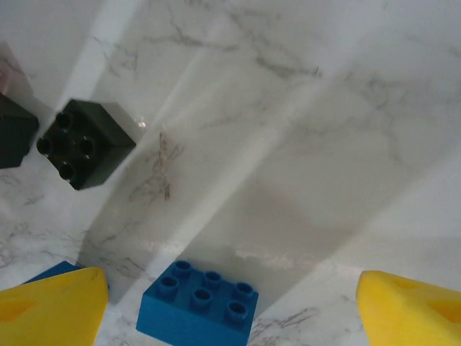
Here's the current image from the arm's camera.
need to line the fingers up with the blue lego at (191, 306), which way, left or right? left
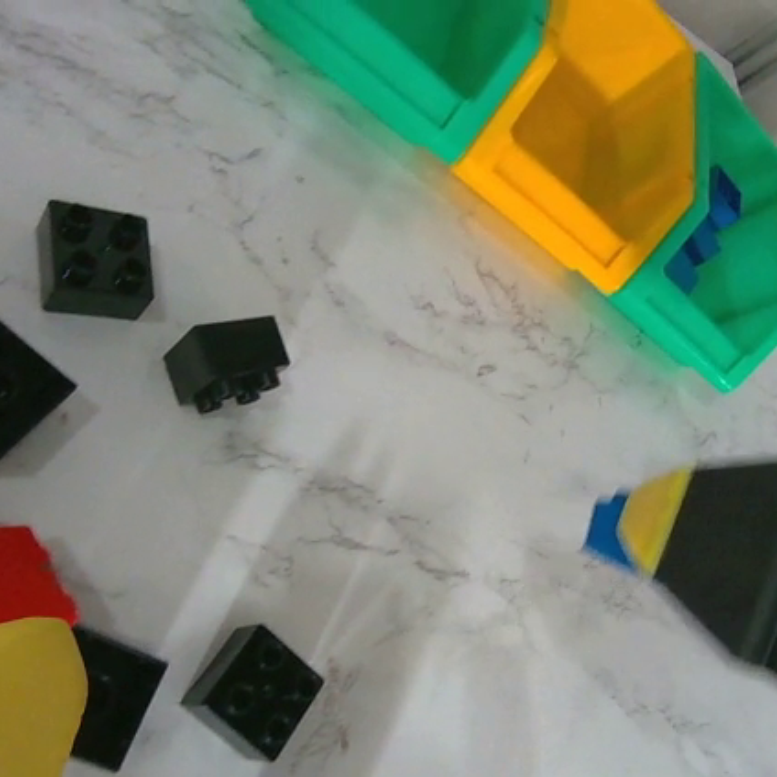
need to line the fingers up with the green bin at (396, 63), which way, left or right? left
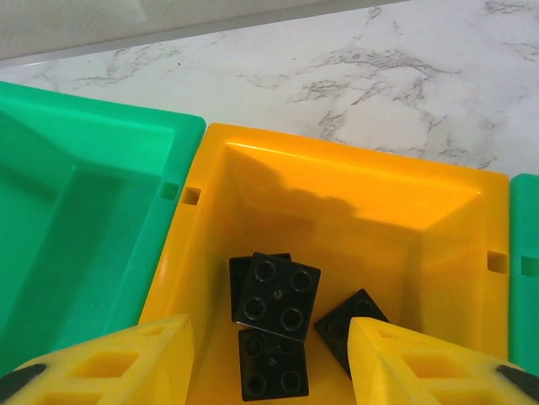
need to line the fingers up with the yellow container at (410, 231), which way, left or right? right
